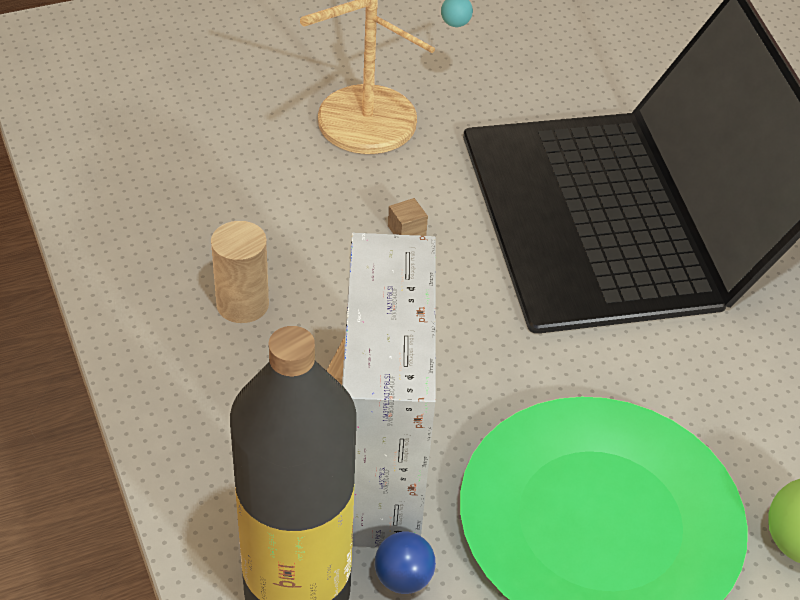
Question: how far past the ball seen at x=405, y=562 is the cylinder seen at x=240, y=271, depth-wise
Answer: Roughly 0.6 ft.

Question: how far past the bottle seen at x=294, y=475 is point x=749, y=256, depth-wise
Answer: Roughly 1.3 ft.

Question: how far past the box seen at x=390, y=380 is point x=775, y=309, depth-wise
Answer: Roughly 1.1 ft.

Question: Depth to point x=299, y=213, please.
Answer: Roughly 4.5 ft.

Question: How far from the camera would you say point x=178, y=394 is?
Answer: Roughly 4.0 ft.

